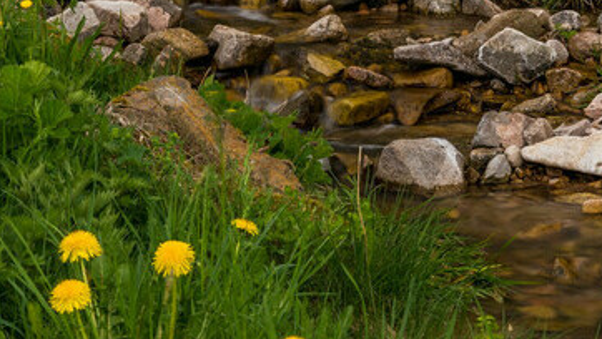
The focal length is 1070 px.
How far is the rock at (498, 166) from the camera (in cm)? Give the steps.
Edge pixels: (498, 153), (498, 183)
Actual size ~ 13.7 cm
Apparent size = 183 - 153 = 30 px
Depth = focal length * actual size / apparent size = 1070 * 13.7 / 30 = 488.6 cm
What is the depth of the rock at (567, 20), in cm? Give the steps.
Edge pixels: (549, 20), (581, 20)
Actual size ~ 19.7 cm
Apparent size = 581 - 549 = 32 px
Depth = focal length * actual size / apparent size = 1070 * 19.7 / 32 = 658.7 cm
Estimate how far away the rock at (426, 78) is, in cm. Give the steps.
Edge pixels: (391, 78), (453, 78)
Actual size ~ 33.8 cm
Apparent size = 453 - 391 = 62 px
Depth = focal length * actual size / apparent size = 1070 * 33.8 / 62 = 583.3 cm
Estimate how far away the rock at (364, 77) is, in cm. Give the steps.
Edge pixels: (344, 70), (391, 86)
Actual size ~ 27.0 cm
Apparent size = sqrt((391 - 344)**2 + (86 - 70)**2) = 50 px
Depth = focal length * actual size / apparent size = 1070 * 27.0 / 50 = 577.8 cm
